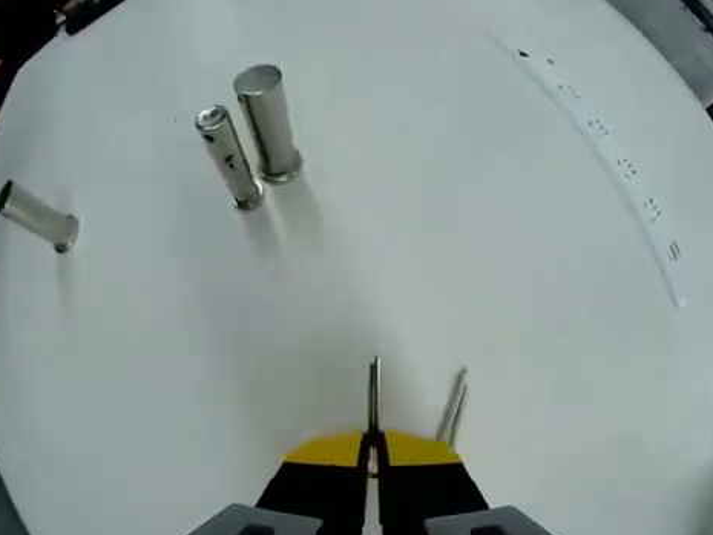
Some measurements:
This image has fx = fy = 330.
Please tell me the depth of point (430, 233) as seen from the camera. Reply in plain English.
Answer:
Relative to the camera, point (430, 233) sits at a depth of 16.4 cm.
how far away is point (497, 521) from the camera in this shot
Reply in plain English.
Answer:
From the lens, point (497, 521) is about 4.7 cm away.
Who's closer to the camera, point (471, 32) or point (213, 279)? Reply in plain English.
Answer:
Comparing how far point (471, 32) and point (213, 279) are from the camera, the nearer is point (213, 279).
quick q: point (509, 330) farther from cam than point (275, 78)?
Answer:
Yep.
